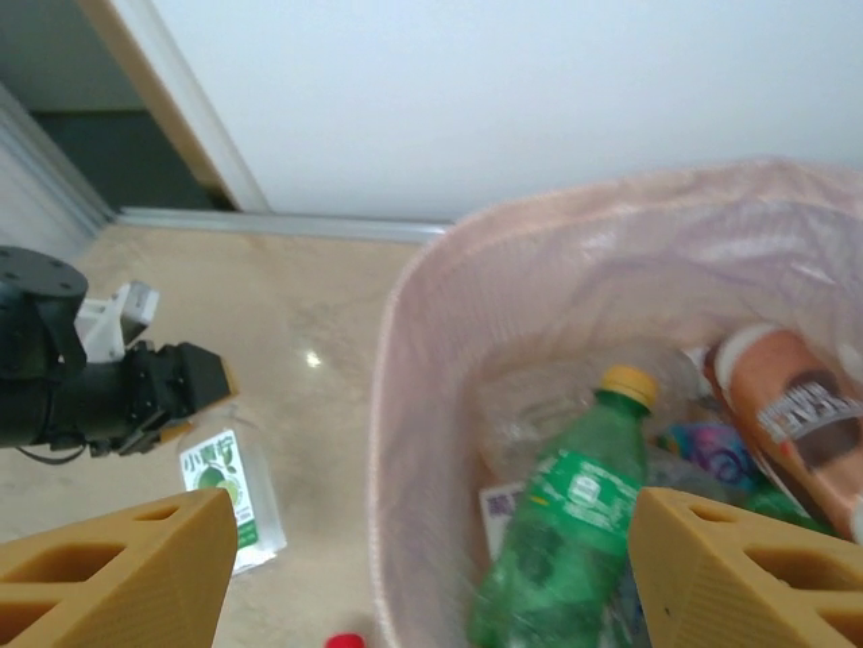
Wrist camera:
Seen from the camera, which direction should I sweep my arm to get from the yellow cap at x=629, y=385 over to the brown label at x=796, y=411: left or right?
right

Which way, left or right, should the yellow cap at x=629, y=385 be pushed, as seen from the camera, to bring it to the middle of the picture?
left

